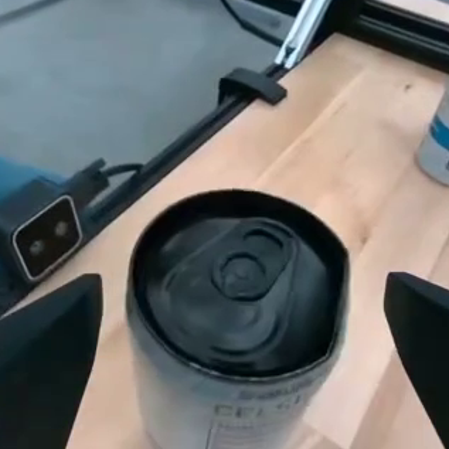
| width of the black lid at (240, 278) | 5 cm |
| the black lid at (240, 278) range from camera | 11 cm |
